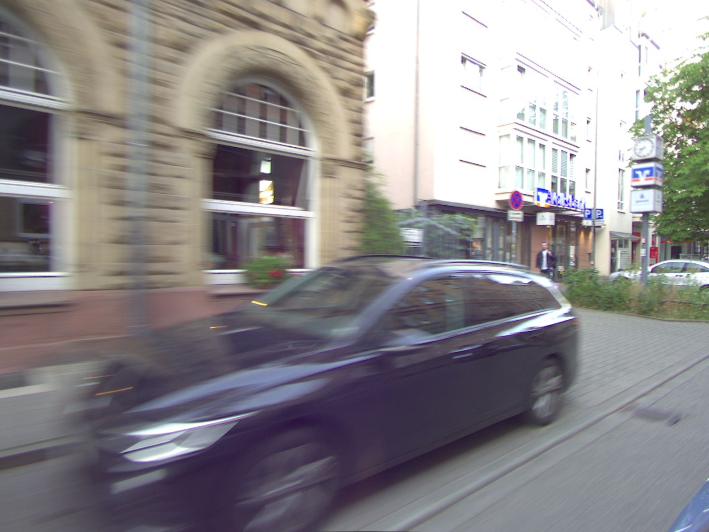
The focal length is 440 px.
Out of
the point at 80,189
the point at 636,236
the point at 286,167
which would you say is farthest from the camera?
the point at 636,236

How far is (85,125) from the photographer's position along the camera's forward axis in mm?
4864

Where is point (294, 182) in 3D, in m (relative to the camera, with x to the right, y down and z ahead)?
(-1.00, -1.33, 7.32)

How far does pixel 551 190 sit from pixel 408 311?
16.3 meters

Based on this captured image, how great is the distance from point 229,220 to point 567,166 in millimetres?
17367

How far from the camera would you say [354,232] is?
7.22 meters

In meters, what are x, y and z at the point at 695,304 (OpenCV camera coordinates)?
(8.31, 0.90, 10.45)

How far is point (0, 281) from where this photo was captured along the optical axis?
4740mm

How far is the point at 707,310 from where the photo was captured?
10.5 m

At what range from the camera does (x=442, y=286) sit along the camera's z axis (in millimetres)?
3620

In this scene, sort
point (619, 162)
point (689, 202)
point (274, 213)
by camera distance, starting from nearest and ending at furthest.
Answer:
point (274, 213), point (689, 202), point (619, 162)

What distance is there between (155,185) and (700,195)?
751 inches

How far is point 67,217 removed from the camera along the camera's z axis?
16.5ft

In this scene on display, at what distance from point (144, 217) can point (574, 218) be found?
1971cm

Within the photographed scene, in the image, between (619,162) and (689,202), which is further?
(619,162)

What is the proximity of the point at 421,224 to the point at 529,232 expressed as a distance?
1210cm

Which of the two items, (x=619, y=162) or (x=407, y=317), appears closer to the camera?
(x=407, y=317)

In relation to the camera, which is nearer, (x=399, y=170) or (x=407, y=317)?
(x=407, y=317)

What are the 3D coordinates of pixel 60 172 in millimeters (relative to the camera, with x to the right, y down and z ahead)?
(-3367, -1034, 5140)

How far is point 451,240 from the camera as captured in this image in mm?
9022

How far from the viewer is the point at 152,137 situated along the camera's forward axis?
5.26 meters

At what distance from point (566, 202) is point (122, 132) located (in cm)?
1864

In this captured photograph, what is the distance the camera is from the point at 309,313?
13.7 feet
